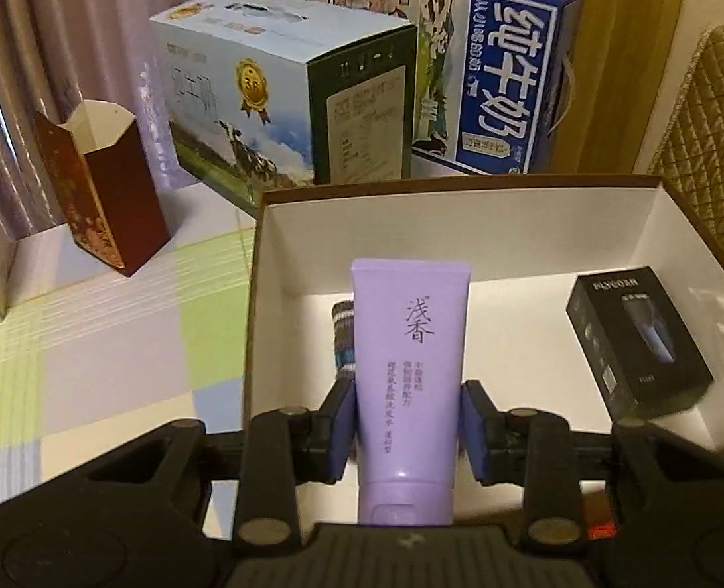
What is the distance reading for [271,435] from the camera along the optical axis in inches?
3.66

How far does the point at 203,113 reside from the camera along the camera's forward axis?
462 mm

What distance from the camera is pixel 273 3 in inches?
16.83

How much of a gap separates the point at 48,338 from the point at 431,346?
41.9 cm

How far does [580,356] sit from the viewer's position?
0.382 meters

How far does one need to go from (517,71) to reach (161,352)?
421 mm

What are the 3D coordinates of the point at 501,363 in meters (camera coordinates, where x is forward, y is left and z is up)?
(0.380, -0.110, -0.056)

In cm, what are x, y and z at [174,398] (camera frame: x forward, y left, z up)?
(37.0, 15.1, -8.3)

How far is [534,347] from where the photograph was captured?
1.280 feet

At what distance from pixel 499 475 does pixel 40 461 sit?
37.9 centimetres

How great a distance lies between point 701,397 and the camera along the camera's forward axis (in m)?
0.321

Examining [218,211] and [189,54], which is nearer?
[189,54]

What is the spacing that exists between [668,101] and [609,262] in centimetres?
57.8

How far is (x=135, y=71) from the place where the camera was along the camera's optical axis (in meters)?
1.095

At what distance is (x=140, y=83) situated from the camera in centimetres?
111.9

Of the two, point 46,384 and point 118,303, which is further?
point 118,303

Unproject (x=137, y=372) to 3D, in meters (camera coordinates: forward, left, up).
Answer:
(0.385, 0.190, -0.067)

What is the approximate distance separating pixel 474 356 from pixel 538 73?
276mm

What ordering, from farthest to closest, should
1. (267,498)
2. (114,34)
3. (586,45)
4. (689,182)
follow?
(114,34), (689,182), (586,45), (267,498)

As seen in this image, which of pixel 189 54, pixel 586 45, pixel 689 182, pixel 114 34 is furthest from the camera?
pixel 114 34

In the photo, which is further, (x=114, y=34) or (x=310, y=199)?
(x=114, y=34)

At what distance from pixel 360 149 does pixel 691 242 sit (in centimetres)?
29.1

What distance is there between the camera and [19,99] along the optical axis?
3.176 ft
